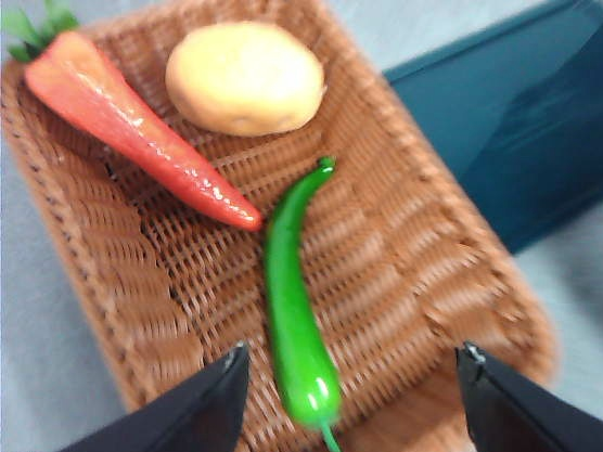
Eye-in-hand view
With a reach of 3 inches from the fingertips, would the gripper be able to touch the orange-red carrot at (136, 124) without moving the arm?
No.
To get the round yellow-orange fruit at (246, 76) to the pepper at (294, 309), which way does it have to go in the frame: down or up?
Down.
Considering only the image, should the pepper at (294, 309) be slid left or right to align with the gripper?
Right.
Which direction should the gripper move sideways to give the round yellow-orange fruit at (246, 76) a wide berth?
Right.
